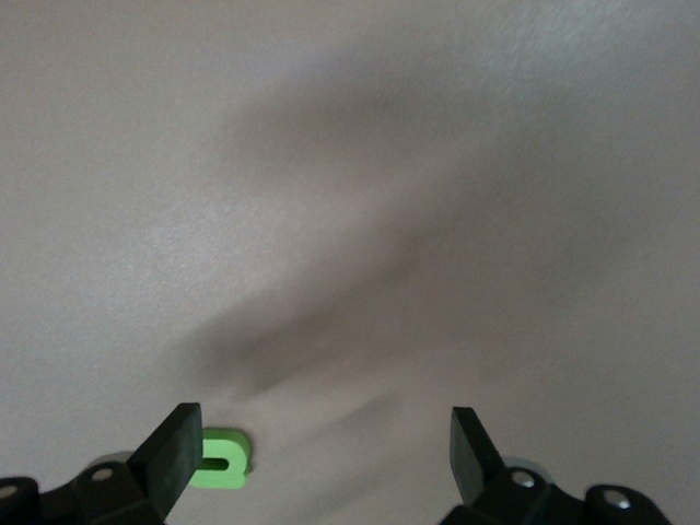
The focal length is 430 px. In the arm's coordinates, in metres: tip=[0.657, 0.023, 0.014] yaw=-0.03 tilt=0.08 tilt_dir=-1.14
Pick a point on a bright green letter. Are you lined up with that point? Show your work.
Bright green letter: pixel (222, 459)
Where the gripper would land: (327, 406)
Error right in the image ≈ -0.046 m
Error up in the image ≈ -0.023 m
Image right, in the arm's axes = (cos(yaw), sin(yaw)) = (cos(-0.03), sin(-0.03)) = (1.000, -0.030)
Image up, in the arm's axes = (-sin(yaw), cos(yaw)) = (0.030, 1.000)
Move = error right * image right + error up * image up = -0.046 * (1.000, -0.030) + (-0.023) * (0.030, 1.000) = (-0.047, -0.022) m
New position = tip + move = (0.657, 0.023) + (-0.047, -0.022) = (0.610, 0.001) m
Distance to move = sqrt((-0.047)^2 + (-0.022)^2) = 0.052 m
Lined up (within 0.02 m)? 0.052 >= 0.02, so no
